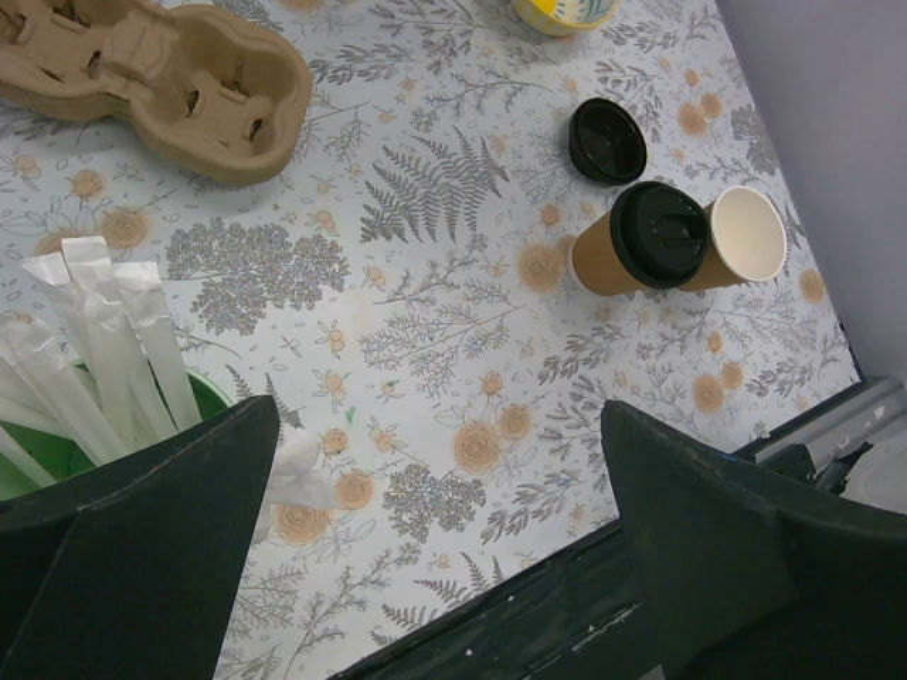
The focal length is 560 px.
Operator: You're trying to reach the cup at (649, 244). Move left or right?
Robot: right
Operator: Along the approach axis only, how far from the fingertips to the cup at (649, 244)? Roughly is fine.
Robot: 25 centimetres
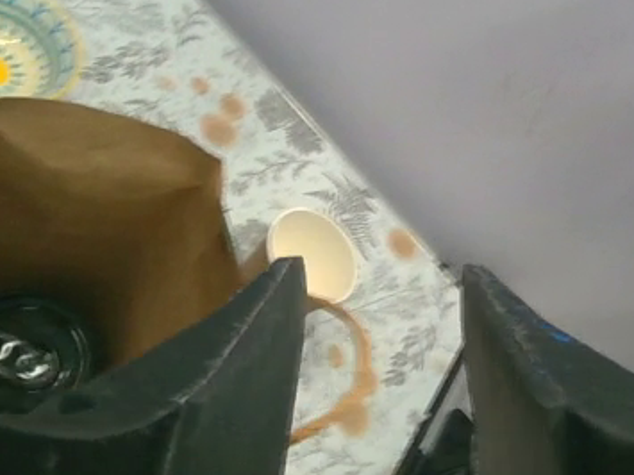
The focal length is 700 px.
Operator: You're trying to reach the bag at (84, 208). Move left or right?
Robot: left
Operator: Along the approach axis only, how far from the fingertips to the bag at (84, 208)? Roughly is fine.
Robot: 13 centimetres
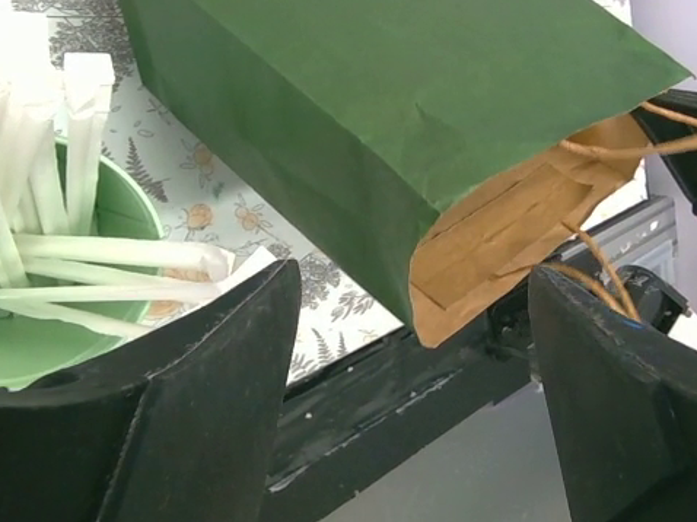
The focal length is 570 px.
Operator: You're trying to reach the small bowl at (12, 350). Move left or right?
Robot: left
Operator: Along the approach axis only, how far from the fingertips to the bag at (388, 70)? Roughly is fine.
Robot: 13 centimetres
